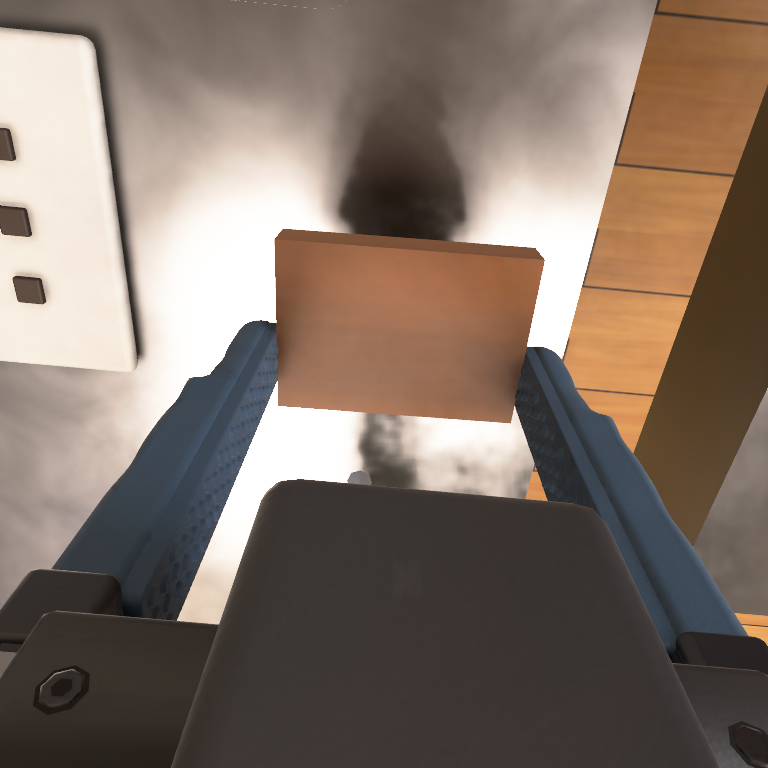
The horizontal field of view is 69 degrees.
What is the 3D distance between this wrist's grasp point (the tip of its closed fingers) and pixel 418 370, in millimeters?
10

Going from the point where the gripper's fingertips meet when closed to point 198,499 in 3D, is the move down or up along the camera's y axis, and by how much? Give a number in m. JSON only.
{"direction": "down", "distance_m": 0.028}

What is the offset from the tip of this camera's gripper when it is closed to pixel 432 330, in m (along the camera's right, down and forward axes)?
(0.009, -0.007, -0.013)

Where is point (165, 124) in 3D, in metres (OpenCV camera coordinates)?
(-0.082, -0.097, 0.210)

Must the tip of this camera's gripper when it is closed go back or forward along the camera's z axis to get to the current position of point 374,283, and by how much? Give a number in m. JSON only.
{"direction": "back", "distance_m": 0.019}

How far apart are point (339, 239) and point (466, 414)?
6.3cm

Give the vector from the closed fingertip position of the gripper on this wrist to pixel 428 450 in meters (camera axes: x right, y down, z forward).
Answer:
(0.018, 0.040, 0.109)

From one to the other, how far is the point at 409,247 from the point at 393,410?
4.9 centimetres

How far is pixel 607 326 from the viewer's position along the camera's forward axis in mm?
1211

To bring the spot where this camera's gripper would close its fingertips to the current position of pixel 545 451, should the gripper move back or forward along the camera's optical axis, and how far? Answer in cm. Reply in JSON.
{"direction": "back", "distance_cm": 3.7}

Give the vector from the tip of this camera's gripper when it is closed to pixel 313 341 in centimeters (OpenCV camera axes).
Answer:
(-2.4, -0.5, -1.1)

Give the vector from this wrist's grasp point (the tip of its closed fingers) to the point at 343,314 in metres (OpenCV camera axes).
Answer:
(-0.016, -0.012, -0.015)

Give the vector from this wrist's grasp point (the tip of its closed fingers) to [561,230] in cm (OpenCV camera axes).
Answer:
(6.7, -5.4, 5.6)

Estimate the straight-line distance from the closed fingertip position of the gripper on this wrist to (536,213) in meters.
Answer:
0.098

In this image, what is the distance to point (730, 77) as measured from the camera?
984 millimetres

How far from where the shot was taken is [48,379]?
264 millimetres

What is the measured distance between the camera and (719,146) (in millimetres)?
1037

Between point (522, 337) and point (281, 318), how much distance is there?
0.219 feet

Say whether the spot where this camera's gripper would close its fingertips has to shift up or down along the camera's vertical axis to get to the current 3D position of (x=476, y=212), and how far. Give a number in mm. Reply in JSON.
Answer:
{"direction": "up", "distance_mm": 61}

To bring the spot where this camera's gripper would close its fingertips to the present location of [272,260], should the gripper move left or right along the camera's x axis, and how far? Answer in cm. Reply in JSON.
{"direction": "left", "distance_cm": 5.1}
